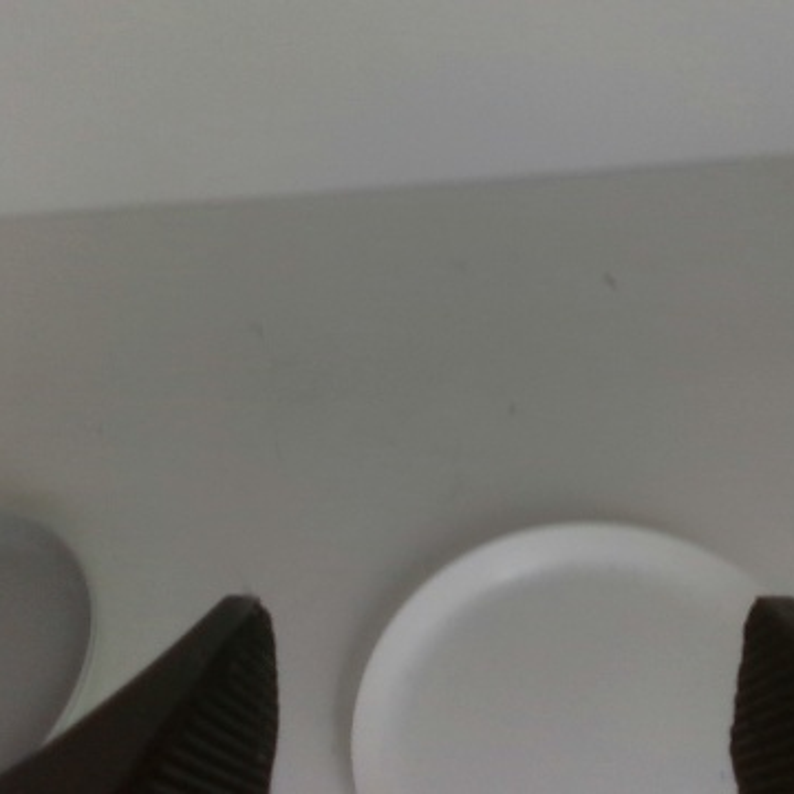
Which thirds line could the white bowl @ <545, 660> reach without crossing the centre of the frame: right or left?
Right.
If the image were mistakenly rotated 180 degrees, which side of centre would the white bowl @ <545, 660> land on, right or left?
Left.
